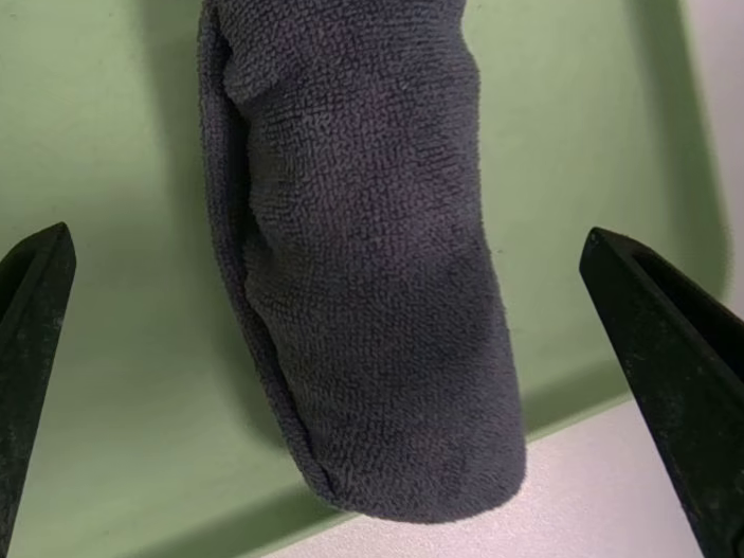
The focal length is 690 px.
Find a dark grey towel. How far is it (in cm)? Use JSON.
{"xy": [337, 67], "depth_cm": 11.9}
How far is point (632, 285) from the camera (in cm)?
10.4
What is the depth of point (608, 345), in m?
0.195
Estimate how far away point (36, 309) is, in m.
0.103
